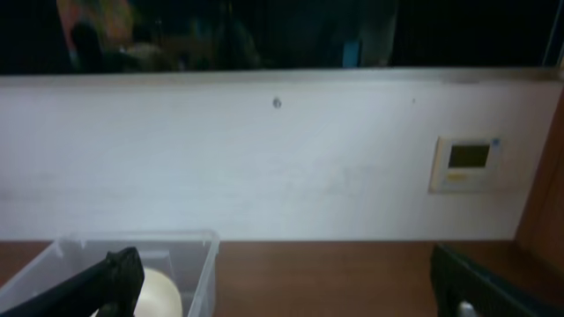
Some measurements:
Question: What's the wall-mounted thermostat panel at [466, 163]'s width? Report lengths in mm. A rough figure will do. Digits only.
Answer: 139

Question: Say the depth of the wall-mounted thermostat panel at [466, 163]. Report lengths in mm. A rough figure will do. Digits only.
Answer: 616

